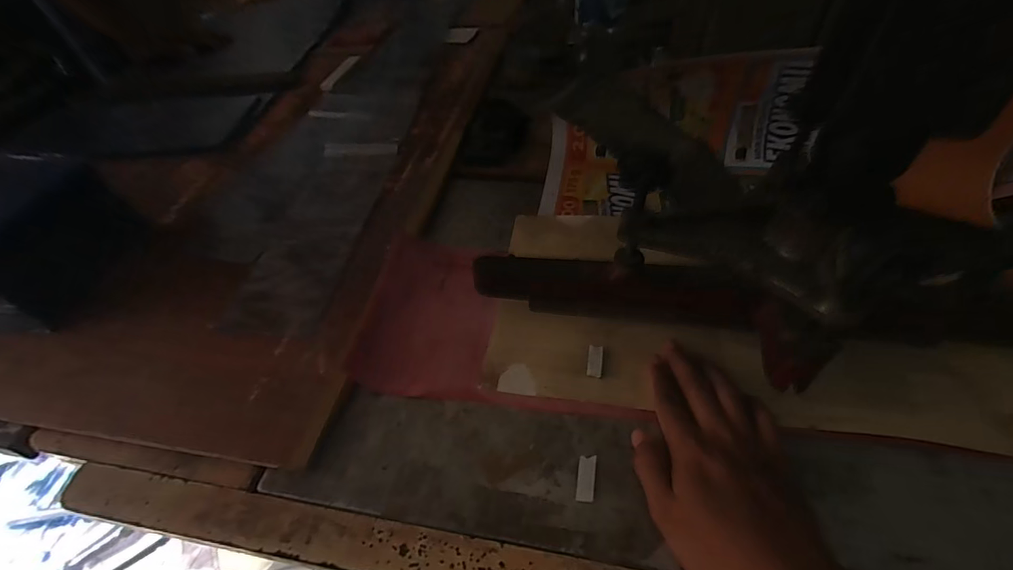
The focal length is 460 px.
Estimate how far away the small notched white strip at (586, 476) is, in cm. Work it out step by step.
Opposite edges: (589, 456), (585, 502)
Physical size ≈ 3.3 cm
Size in the image = √((589 - 585)² + (502 - 456)²) = 46 px
Depth = focal length · physical size / size in the image = 460 · 3.3 / 46 = 33.0 cm
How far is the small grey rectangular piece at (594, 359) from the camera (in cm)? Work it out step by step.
Opposite edges: (596, 345), (593, 377)
Physical size ≈ 2.7 cm
Size in the image = √((596 - 593)² + (377 - 345)²) = 32 px
Depth = focal length · physical size / size in the image = 460 · 2.7 / 32 = 38.8 cm
